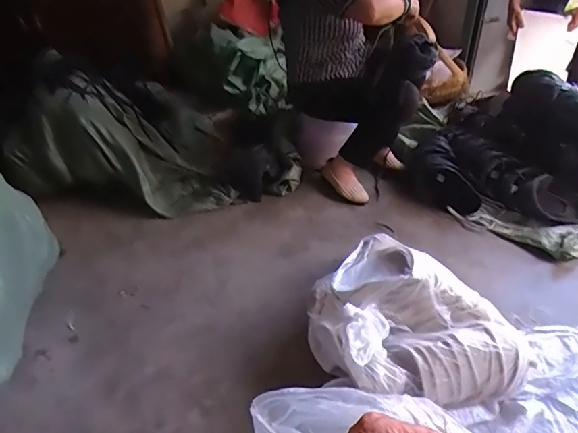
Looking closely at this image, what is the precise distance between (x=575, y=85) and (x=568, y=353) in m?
0.967

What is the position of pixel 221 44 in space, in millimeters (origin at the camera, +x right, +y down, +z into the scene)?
(-294, -752, 2011)

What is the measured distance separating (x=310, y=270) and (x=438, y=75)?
4.253 feet

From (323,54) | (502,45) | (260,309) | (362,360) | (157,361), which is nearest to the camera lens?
(362,360)

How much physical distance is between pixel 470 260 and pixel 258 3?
1.499 metres

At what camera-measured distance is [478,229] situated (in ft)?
4.832

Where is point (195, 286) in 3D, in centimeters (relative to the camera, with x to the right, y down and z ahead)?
(-27.4, 20.5, 134.5)

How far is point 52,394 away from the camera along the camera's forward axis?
1.072 meters

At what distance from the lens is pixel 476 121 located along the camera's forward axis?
5.957 feet

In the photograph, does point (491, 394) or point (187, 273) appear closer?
point (491, 394)

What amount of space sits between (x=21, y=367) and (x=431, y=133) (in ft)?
5.328

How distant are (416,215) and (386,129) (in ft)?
1.150

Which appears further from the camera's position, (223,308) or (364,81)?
(364,81)

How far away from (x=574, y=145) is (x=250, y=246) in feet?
3.753

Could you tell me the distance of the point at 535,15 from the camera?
207.4cm

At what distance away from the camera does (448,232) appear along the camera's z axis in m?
1.492

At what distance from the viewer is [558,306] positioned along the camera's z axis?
49.24 inches

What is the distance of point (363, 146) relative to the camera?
1.708 meters

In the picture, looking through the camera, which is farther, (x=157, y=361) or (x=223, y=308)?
(x=223, y=308)

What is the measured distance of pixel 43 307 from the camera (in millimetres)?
1248

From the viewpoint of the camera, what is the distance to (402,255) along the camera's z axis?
1.056 meters

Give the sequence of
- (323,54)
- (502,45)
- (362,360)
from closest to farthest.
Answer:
(362,360), (323,54), (502,45)

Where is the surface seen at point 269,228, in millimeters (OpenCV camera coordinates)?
(-64, 39, 1523)
